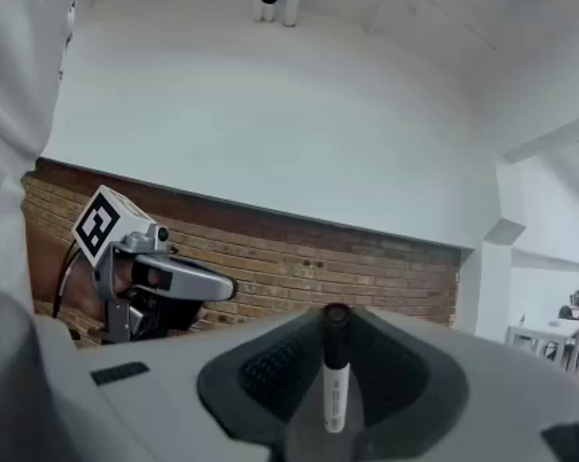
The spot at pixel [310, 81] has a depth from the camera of 41.7in.
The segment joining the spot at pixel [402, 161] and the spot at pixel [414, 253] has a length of 23.7in.
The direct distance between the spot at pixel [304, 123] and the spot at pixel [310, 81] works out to 13.4in.
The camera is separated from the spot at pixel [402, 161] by 41.2in.
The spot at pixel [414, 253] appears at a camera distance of 44.9in.
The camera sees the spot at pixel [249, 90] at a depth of 40.4in.
